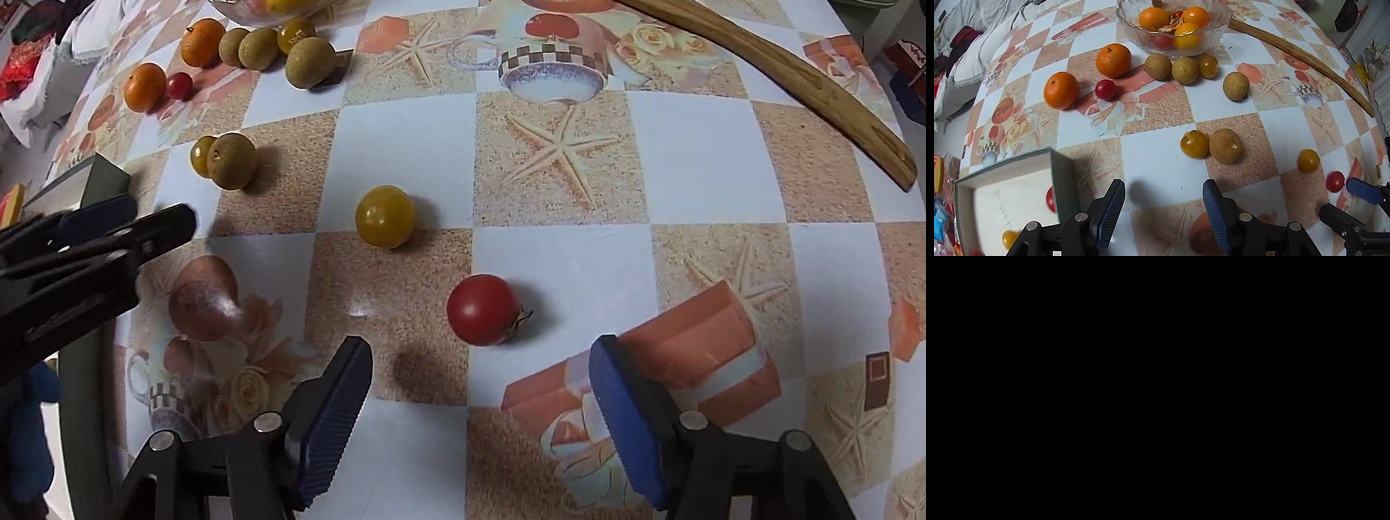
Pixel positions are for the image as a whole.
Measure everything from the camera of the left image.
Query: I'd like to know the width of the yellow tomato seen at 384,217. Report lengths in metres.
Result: 0.022 metres
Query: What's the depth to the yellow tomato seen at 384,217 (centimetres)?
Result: 13.2 centimetres
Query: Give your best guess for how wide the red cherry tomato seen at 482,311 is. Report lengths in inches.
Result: 0.9 inches
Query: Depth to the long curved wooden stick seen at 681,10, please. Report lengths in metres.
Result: 0.158 metres
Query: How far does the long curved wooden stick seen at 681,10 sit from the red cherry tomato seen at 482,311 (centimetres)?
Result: 17.9 centimetres
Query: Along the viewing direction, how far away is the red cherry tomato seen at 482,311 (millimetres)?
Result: 117 millimetres
